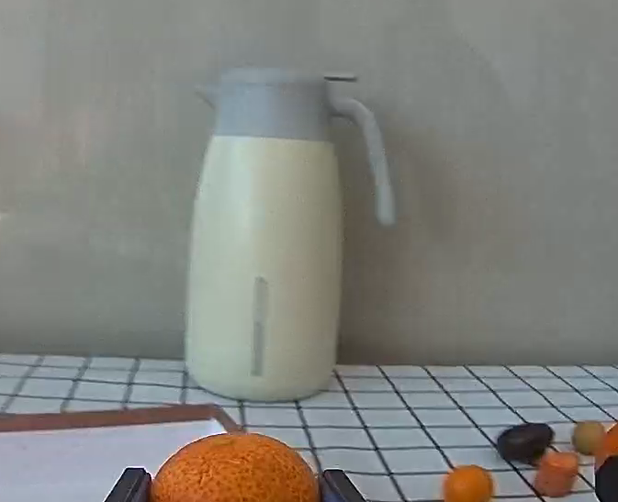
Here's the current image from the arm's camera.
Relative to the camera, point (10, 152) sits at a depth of 64 centimeters.
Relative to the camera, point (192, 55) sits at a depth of 65 centimeters.
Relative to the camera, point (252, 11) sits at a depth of 66 centimeters.
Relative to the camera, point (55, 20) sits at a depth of 63 centimeters.
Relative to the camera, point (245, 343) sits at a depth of 55 centimeters.
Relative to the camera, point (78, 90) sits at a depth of 64 centimeters.
